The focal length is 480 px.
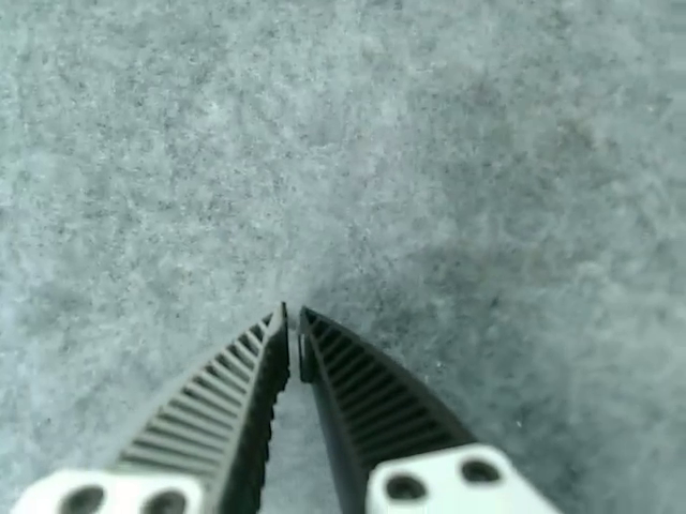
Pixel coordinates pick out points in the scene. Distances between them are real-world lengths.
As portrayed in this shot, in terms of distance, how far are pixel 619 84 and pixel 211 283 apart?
0.481ft

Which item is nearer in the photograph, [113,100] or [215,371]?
[215,371]

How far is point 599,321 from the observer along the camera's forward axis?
0.145 m

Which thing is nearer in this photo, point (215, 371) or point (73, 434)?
point (215, 371)

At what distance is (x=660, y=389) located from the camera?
0.141m

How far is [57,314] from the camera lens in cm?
14.9

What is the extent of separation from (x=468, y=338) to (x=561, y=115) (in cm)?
7.9

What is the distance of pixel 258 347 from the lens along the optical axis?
112 millimetres

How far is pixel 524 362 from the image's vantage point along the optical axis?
143 mm

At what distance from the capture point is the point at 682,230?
5.86 inches

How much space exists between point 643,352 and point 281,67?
14.4 centimetres

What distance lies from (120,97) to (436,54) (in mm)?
107

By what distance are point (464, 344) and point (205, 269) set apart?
8.3 centimetres

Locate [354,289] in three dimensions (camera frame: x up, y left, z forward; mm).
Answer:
(-9, -4, 148)

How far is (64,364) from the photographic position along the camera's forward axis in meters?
0.146

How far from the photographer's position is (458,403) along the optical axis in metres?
0.141

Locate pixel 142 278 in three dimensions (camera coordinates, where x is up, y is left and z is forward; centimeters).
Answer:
(-0.6, 6.2, 15.0)

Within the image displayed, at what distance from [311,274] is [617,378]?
3.74 inches

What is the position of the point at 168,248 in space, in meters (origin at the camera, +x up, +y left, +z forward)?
(0.004, 0.054, 0.152)

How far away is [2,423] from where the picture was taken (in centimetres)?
14.3

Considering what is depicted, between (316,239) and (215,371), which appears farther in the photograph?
(316,239)
